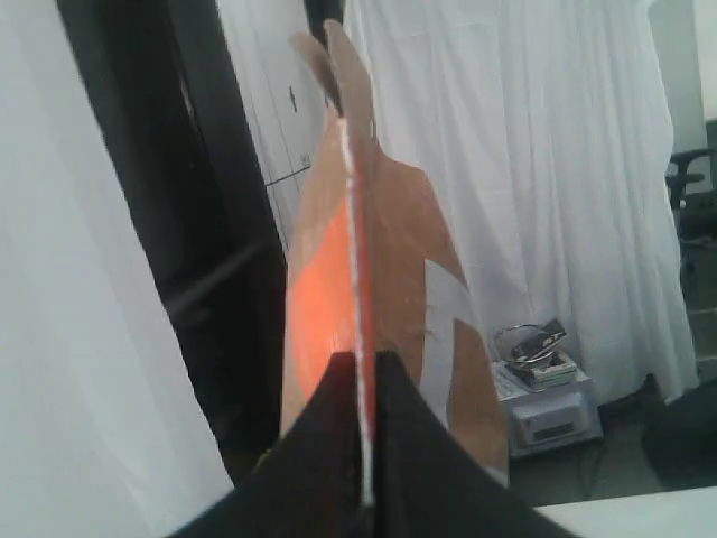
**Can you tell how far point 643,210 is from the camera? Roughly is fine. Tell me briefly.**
Looking through the camera, point 643,210 is about 191 cm away.

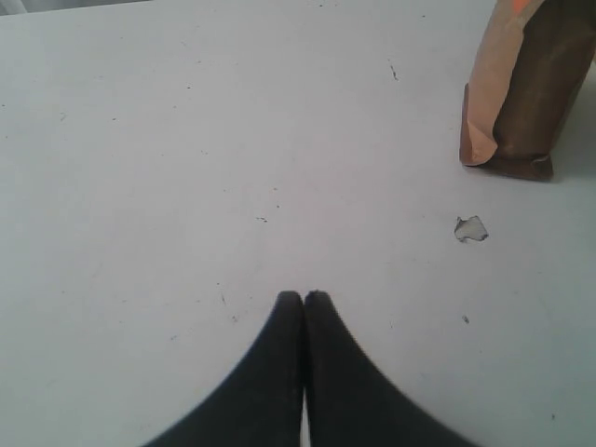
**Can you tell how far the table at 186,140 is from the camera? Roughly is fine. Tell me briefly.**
Looking through the camera, the table at 186,140 is about 39 cm away.

